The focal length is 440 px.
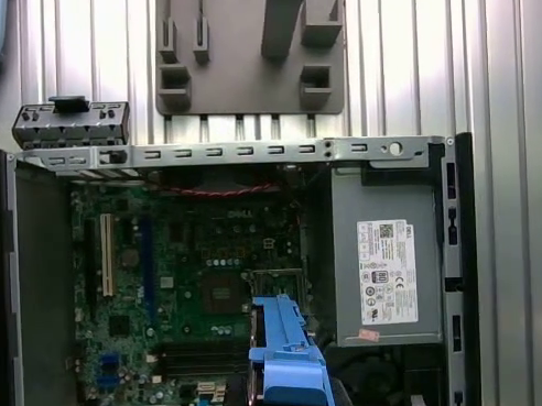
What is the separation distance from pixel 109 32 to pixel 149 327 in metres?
0.33

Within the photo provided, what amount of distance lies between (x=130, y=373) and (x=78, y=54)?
35.7cm

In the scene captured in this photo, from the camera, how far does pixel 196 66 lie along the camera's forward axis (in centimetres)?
48.5

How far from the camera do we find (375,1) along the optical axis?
0.51 metres

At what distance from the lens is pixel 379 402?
0.46 metres

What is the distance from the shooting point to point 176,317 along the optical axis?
454 mm

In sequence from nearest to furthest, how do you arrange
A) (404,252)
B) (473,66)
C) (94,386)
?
(404,252) → (94,386) → (473,66)

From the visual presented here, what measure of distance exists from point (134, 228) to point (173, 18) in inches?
9.24

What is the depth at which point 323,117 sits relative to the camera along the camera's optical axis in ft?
1.63

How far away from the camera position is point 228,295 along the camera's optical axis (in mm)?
457

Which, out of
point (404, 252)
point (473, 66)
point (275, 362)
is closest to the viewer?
point (275, 362)

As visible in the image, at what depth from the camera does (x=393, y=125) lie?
50.1cm

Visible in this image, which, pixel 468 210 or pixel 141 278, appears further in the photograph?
pixel 141 278

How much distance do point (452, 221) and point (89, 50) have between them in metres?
0.42

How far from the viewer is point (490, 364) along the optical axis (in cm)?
48.7

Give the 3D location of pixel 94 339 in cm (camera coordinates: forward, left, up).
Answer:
(44.8, 18.9, -14.5)

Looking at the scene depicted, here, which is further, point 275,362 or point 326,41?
point 326,41

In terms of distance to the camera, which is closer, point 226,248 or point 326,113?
point 226,248

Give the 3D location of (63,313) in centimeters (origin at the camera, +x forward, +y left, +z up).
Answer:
(42.3, 20.9, -11.1)

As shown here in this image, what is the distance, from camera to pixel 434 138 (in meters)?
0.32

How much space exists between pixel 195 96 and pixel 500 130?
34.6cm

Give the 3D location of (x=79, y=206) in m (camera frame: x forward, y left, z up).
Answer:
(0.457, 0.204, -0.004)

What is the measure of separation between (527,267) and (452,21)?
293 mm
